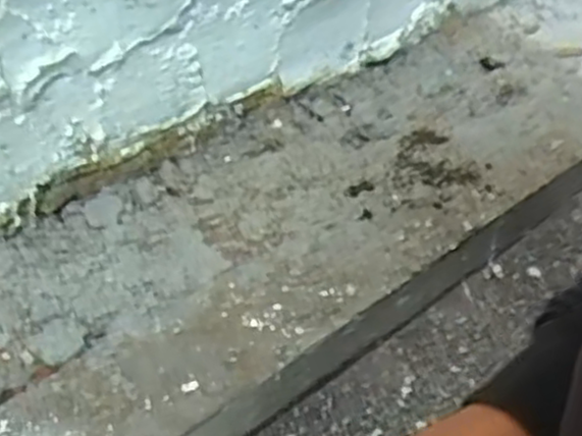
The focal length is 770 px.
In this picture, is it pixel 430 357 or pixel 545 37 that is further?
pixel 545 37

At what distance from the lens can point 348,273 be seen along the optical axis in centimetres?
58.0

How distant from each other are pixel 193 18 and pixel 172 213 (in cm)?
15.8

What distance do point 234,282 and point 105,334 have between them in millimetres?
99

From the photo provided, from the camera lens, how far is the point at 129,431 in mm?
469

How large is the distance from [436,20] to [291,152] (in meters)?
0.265

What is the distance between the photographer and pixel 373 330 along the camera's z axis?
580mm

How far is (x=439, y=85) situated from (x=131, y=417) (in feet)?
1.573

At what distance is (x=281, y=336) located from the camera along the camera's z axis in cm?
53.2

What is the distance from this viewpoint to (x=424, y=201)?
0.640m

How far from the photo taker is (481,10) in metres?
0.889

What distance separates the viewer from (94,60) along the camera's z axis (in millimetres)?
568

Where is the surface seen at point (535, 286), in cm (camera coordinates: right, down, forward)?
(20.8, 5.9, 65.8)

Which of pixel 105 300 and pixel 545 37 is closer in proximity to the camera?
pixel 105 300

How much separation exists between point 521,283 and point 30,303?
39.9cm

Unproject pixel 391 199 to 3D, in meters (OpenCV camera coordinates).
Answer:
(0.084, -0.016, 0.643)

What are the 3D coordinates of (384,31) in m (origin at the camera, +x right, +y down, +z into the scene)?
(0.095, -0.189, 0.780)

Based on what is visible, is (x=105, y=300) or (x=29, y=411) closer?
(x=29, y=411)

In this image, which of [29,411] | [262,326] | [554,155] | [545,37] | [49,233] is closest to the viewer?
[29,411]

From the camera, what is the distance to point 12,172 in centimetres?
56.4

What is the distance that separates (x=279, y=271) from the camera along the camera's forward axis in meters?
0.576

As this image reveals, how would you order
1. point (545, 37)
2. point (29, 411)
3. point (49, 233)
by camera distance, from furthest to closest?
point (545, 37)
point (49, 233)
point (29, 411)

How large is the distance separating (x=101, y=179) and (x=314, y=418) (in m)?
0.255
